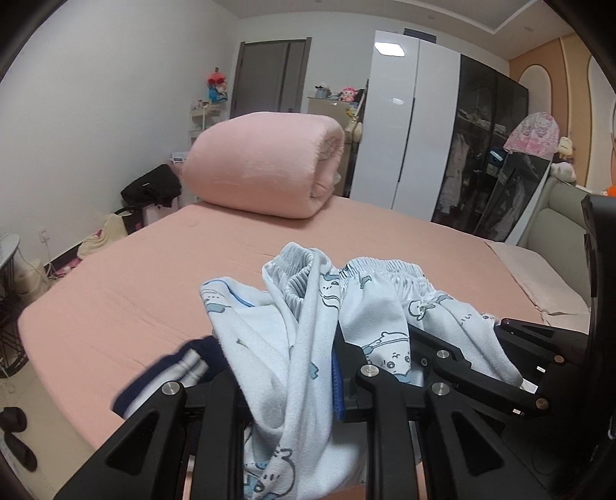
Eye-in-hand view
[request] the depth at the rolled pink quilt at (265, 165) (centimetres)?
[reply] 71 cm
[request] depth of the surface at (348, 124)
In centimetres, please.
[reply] 173 cm
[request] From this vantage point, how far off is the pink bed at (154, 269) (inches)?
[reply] 19 in
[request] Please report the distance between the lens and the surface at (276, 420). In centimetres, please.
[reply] 8 cm
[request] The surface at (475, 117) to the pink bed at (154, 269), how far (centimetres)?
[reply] 245 cm
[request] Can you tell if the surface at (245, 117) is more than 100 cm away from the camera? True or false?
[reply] False
